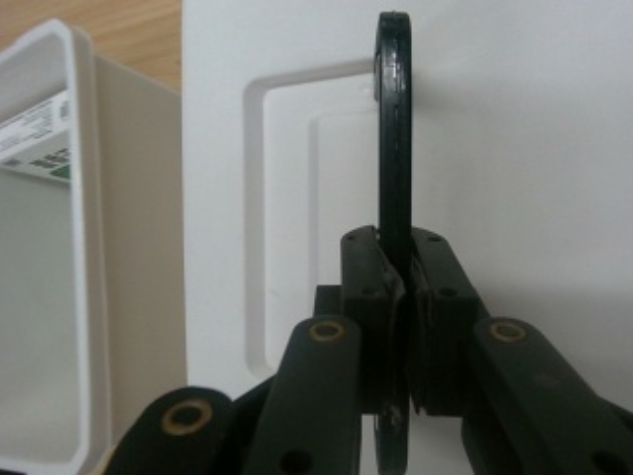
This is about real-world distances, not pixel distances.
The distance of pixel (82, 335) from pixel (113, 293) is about 3 cm.
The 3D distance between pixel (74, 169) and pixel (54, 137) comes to 10 cm.
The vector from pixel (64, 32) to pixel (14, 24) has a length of 38 cm.
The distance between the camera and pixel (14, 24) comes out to 52 cm.
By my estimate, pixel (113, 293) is 24 cm from the camera.
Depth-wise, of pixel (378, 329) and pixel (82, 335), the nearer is pixel (378, 329).
